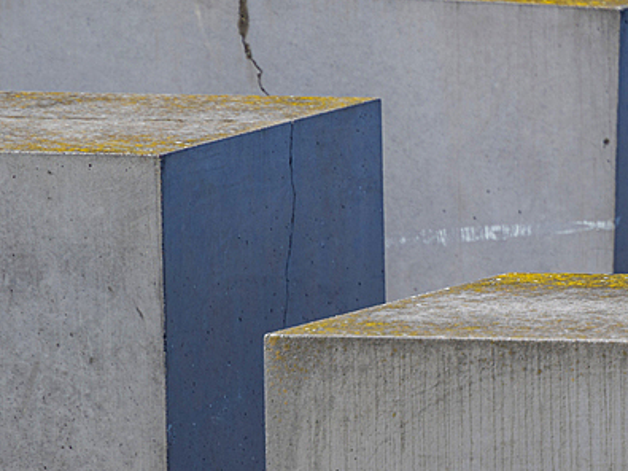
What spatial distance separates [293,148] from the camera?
9.33 meters

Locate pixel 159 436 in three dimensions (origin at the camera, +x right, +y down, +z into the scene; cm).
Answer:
(-34, 44, 873)

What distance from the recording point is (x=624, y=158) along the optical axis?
10.7 metres

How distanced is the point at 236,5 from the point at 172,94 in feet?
1.09

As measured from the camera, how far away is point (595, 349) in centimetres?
616

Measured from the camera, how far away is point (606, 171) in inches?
423

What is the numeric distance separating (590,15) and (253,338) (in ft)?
6.14

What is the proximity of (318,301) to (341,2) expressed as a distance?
67.8 inches

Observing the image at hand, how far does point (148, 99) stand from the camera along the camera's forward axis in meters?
10.3

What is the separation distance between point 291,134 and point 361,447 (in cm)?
295

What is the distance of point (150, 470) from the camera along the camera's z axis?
8.78 m

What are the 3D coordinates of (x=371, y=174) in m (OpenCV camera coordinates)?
(0.14, -0.15, 10.07)

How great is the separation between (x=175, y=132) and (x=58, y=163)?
583 millimetres

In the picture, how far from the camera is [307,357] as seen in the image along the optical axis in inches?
254

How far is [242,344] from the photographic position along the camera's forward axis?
30.0 ft

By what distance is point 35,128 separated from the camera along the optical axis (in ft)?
30.5

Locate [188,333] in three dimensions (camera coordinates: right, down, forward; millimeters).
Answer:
(-275, 214, 8736)
